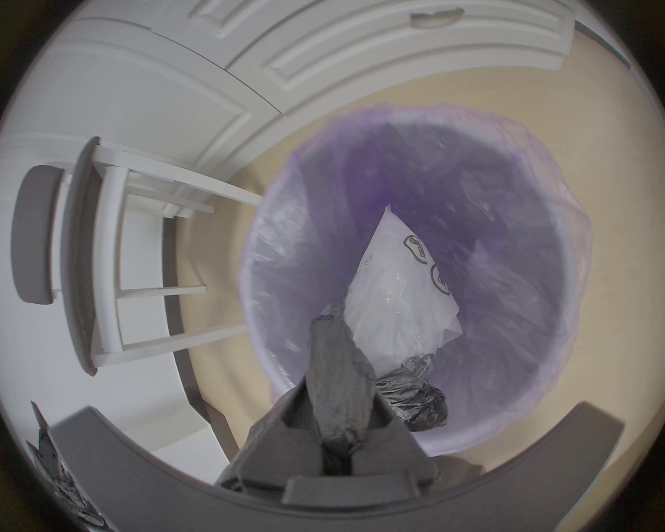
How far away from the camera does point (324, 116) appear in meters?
0.393

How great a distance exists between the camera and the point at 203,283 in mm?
680

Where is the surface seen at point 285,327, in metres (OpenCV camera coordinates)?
(-0.039, 0.052, 0.146)

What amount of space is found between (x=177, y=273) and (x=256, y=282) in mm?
1115

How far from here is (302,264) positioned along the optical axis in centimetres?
14.8

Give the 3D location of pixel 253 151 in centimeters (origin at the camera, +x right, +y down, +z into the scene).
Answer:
(-24.8, -36.1, 47.9)

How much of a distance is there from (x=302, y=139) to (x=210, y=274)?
598 millimetres

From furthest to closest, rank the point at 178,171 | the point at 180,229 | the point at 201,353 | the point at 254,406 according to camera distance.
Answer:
the point at 180,229 > the point at 201,353 > the point at 254,406 > the point at 178,171

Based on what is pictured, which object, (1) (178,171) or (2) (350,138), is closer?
(2) (350,138)

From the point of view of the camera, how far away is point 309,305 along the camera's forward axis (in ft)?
0.522

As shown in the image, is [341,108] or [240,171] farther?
[240,171]

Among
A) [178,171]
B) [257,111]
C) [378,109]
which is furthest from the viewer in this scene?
[257,111]

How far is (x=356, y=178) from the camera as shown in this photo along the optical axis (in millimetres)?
127

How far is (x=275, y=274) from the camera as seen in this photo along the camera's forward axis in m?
0.144

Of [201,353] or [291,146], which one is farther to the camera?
[201,353]

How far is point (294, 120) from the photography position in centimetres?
39.4

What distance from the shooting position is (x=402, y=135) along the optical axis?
94 mm

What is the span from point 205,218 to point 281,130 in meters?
0.520

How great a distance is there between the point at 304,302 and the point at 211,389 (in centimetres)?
101.9

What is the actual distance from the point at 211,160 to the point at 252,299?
57.3 centimetres

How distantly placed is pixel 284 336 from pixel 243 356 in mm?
548

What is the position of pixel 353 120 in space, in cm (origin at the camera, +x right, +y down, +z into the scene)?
(1.4, -9.7, 9.9)

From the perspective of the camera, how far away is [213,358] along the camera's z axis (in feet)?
2.167
